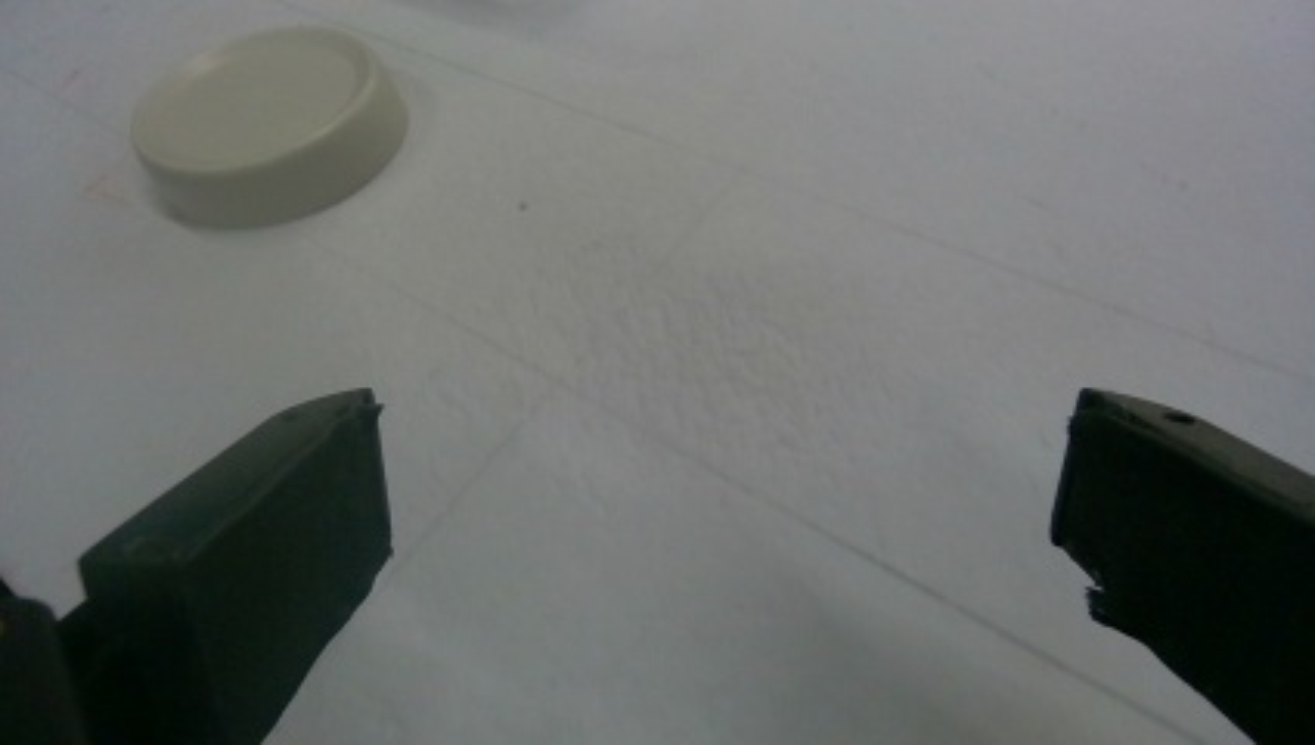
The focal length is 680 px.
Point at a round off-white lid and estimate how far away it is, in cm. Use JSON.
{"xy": [271, 122], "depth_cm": 21.3}
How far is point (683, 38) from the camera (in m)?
0.258
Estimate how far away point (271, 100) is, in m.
0.220
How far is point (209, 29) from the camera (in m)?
0.287
